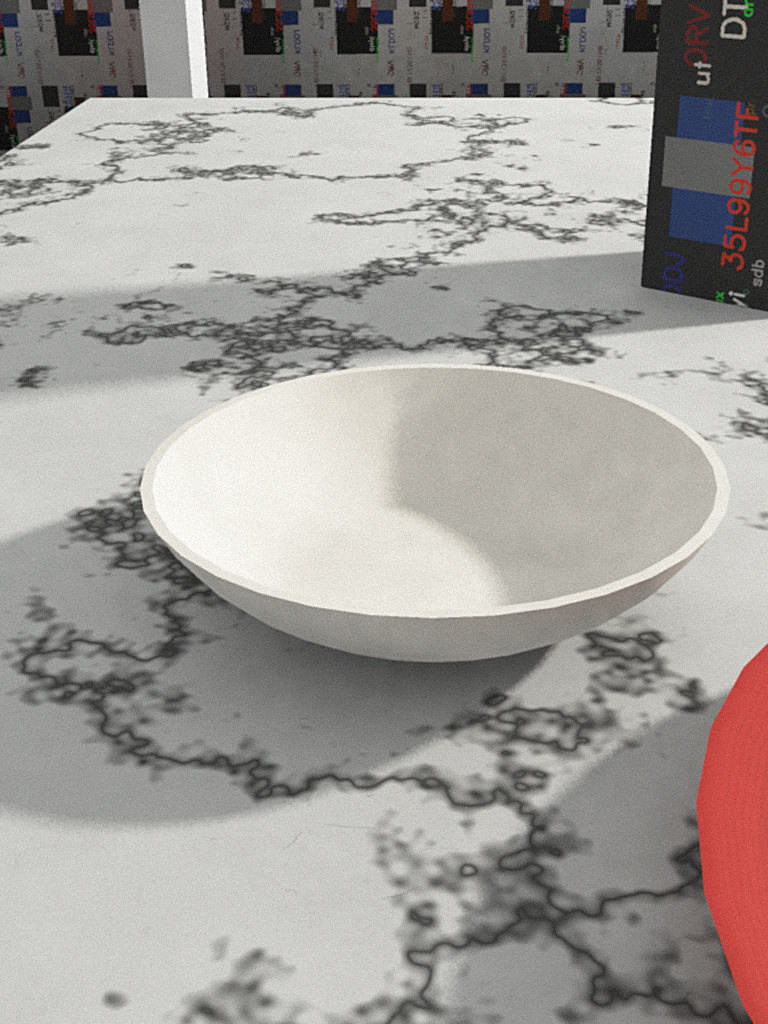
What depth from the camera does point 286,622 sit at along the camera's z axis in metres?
0.29

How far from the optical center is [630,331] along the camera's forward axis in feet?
1.73

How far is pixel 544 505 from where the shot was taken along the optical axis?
380 millimetres

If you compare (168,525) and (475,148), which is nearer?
(168,525)

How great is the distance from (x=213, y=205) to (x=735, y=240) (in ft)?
0.95

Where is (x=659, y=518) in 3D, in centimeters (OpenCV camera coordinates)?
(7.1, 0.2, 34.9)

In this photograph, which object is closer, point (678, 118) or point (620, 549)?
point (620, 549)

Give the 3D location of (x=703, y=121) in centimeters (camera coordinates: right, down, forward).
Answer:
(12.5, -15.3, 53.3)

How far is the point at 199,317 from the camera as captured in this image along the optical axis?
551 millimetres

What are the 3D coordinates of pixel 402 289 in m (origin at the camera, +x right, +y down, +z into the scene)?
(0.008, -0.095, 0.580)

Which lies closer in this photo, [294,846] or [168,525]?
[294,846]

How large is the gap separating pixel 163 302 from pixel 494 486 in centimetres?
23.2

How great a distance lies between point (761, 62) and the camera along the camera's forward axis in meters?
0.51

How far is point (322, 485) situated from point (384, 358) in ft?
0.43

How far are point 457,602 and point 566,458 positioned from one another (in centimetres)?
6.8

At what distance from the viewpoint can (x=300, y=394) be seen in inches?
15.49

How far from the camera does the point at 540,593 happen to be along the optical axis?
13.50 inches

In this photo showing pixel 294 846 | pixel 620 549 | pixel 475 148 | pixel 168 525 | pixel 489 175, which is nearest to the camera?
pixel 294 846

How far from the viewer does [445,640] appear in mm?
285

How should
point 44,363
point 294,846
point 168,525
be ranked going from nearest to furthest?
point 294,846 → point 168,525 → point 44,363

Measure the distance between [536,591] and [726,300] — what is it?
257 mm

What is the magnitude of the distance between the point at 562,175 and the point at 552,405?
403 millimetres

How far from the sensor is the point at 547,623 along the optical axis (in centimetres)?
28.5
